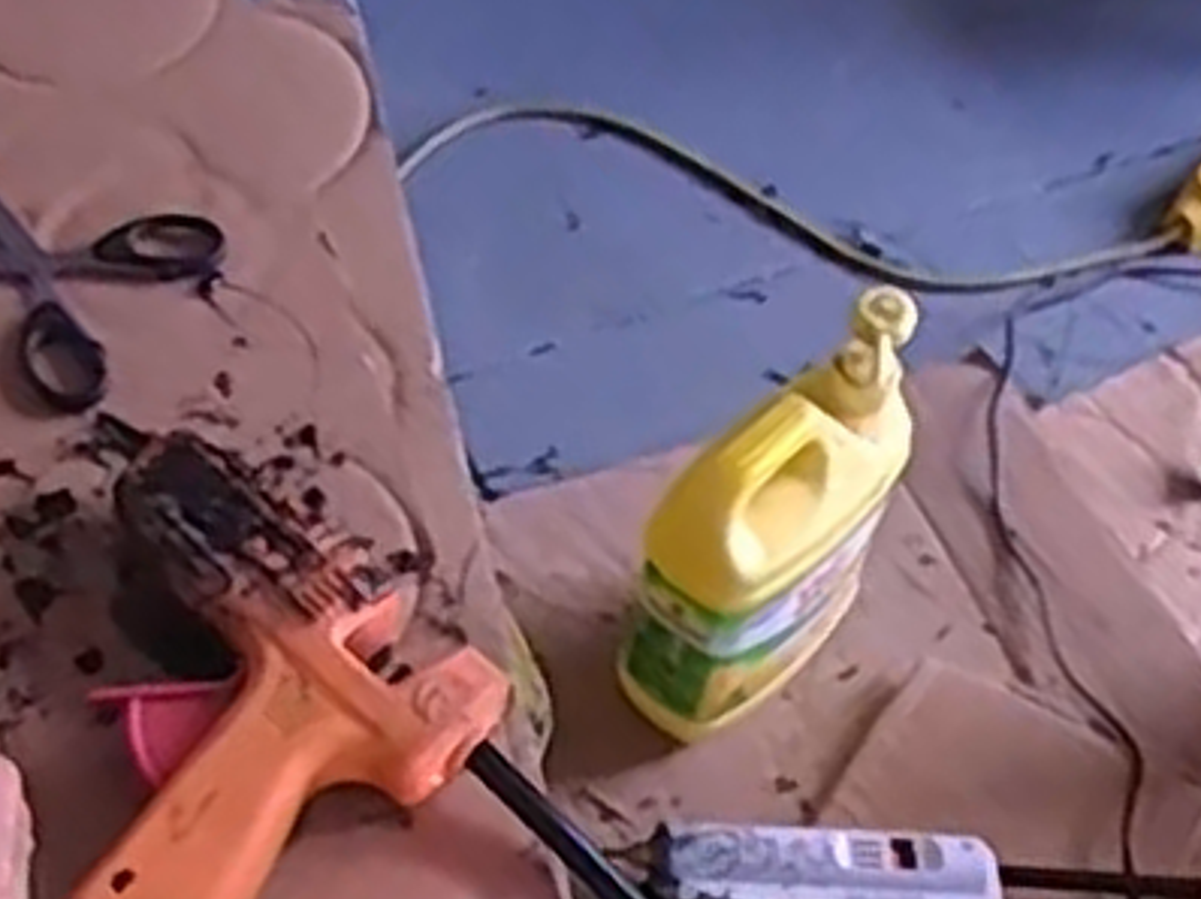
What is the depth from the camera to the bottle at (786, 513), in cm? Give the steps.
Edge pixels: (918, 309), (625, 697)
Actual size across the view ≈ 24.9 cm
Size in pixels = √((918 - 625)² + (697 - 309)²) = 486 px
Focal length ≈ 1830 px
Depth = focal length · actual size / size in pixels = 1830 · 24.9 / 486 = 93.8 cm
